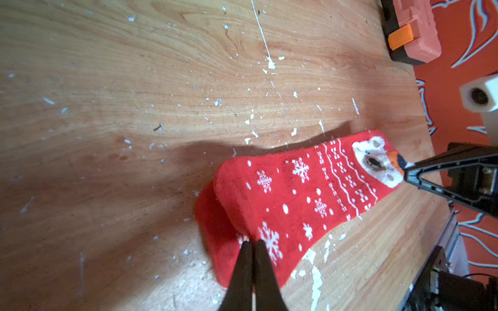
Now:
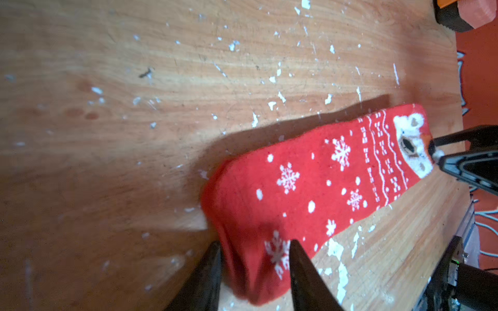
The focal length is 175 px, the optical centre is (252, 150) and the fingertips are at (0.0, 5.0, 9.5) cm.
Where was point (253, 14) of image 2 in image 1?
[231, 78]
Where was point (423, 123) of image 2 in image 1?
[384, 144]
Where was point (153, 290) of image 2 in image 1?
[159, 278]
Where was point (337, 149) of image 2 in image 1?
[296, 166]
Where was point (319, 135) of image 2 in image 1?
[281, 157]
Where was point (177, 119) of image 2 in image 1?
[178, 156]
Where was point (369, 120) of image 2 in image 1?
[324, 146]
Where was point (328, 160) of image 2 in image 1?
[290, 174]
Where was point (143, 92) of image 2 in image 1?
[155, 139]
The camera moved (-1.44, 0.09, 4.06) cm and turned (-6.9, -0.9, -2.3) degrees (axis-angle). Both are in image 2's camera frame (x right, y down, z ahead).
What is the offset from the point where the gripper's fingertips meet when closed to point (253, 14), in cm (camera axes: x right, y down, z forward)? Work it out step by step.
Same point in image 1: (231, 78)
Lens distortion: small
Corrected for the turn = (231, 78) rotated by (6.9, 0.9, 2.3) degrees = (236, 51)
Parallax in y = 51 − 14 = 37 px
Pixels from centre = 51 − 150 = -99 px
Depth = (focal length × move down − pixels from centre × move ahead) / parallax = (175 × 0.09 − (-99) × 4.06) / 37 = (15.75 − (-401.94)) / 37 = 417.69 / 37 = 11.3 cm
Right of the camera ≈ 0.1 cm
Down from the camera ≈ -8.3 cm
From the fingertips = (right, down, depth) − fingertips = (0.1, -8.3, 11.3) − (0.0, 5.0, 9.5) = (0.1, -13.3, 1.8) cm
Is that point where the fingertips would close? no
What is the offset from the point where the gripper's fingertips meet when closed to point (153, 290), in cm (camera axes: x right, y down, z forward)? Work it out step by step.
Same point in image 1: (159, 278)
Lens distortion: small
Corrected for the turn = (159, 278) rotated by (6.9, 0.9, 2.3) degrees = (165, 244)
Parallax in y = 244 − 290 = -46 px
Pixels from centre = 244 − 150 = 94 px
Depth = (focal length × move down − pixels from centre × move ahead) / parallax = (175 × 0.09 − 94 × 4.06) / (-46) = (15.75 − 381.64) / (-46) = -365.89 / (-46) = 8.0 cm
Right of the camera ≈ -4.5 cm
Down from the camera ≈ 6.0 cm
From the fingertips = (right, down, depth) − fingertips = (-4.5, 6.0, 8.0) − (0.0, 5.0, 9.5) = (-4.5, 1.0, -1.5) cm
Is that point where the fingertips would close? maybe
